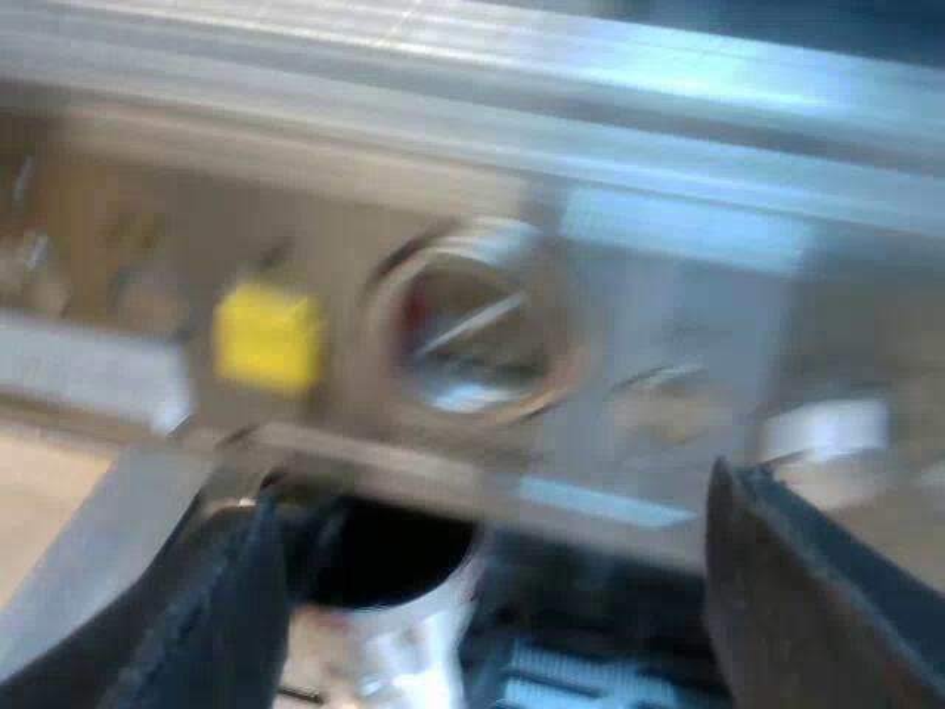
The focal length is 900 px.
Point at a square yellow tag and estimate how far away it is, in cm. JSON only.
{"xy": [267, 334], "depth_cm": 20.5}
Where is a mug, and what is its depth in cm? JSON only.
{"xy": [396, 619], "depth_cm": 31.0}
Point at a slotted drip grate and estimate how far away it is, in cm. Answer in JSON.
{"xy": [583, 680], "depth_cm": 40.6}
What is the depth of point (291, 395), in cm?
21.8
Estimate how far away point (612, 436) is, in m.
0.199
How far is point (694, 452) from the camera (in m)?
0.195
